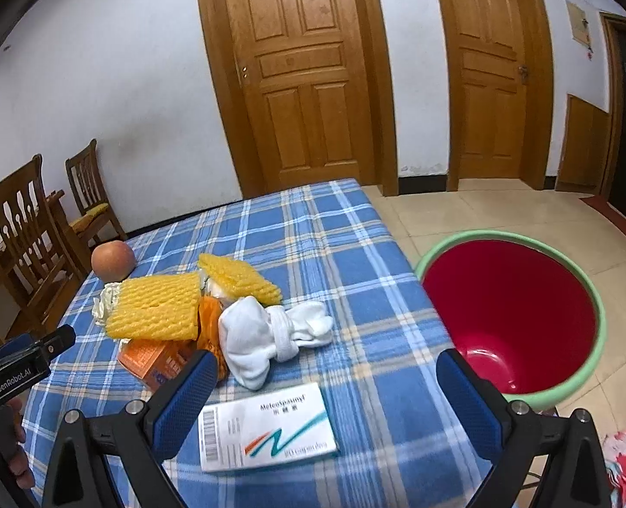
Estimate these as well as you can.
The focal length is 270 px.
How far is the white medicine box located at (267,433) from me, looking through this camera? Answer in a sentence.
In this image, the depth of the white medicine box located at (267,433) is roughly 5.1 inches.
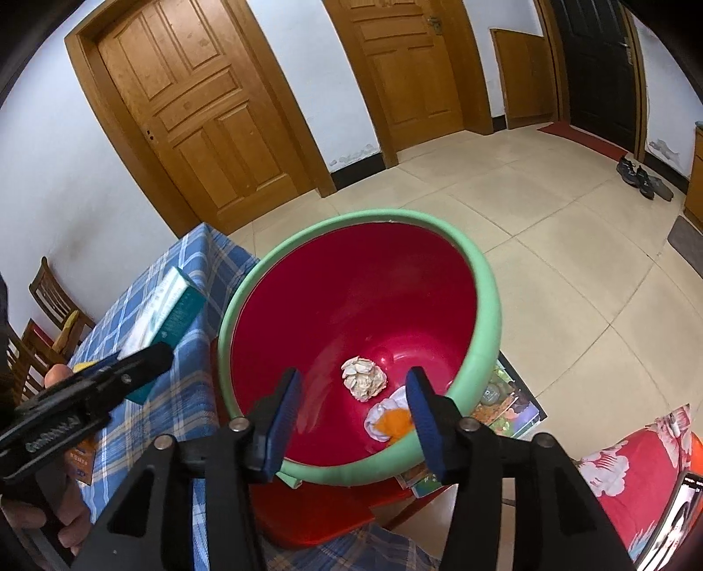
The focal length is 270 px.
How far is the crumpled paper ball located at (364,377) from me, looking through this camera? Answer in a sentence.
In this image, the depth of the crumpled paper ball located at (364,377) is roughly 15.1 inches.
